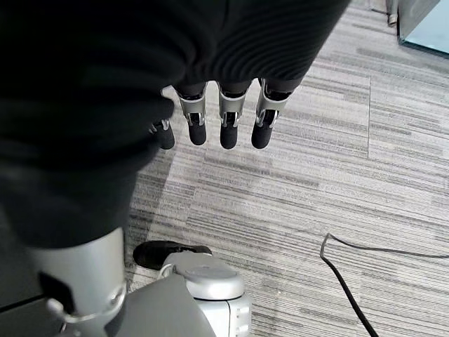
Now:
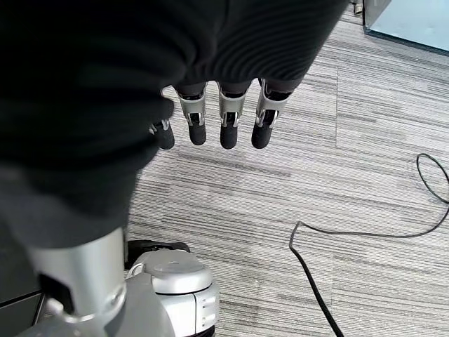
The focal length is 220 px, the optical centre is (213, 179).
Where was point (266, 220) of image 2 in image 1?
[292, 229]
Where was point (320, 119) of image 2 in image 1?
[352, 128]
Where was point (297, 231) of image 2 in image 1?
[325, 243]
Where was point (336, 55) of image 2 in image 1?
[369, 64]
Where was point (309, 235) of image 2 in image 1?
[337, 249]
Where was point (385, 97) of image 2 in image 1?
[421, 110]
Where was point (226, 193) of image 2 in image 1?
[251, 199]
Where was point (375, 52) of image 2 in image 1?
[410, 63]
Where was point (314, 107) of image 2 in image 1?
[346, 117]
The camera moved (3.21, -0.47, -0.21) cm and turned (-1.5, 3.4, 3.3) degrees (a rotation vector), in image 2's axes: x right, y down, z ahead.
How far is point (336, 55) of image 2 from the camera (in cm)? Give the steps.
In image 1: (369, 64)
Lens distortion: small
Without the rotation = (369, 64) rotated by (1.5, -3.4, -3.3) degrees = (345, 53)
Parallax in x = 345 - 336 = 9 px, too small to triangulate
Depth by eye ≈ 73.3 cm
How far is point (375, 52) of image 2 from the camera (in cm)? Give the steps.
In image 1: (410, 63)
Lens distortion: small
Without the rotation = (410, 63) rotated by (1.5, -3.4, -3.3) degrees = (383, 51)
Parallax in x = 383 - 375 = 8 px, too small to triangulate
Depth by eye ≈ 74.8 cm
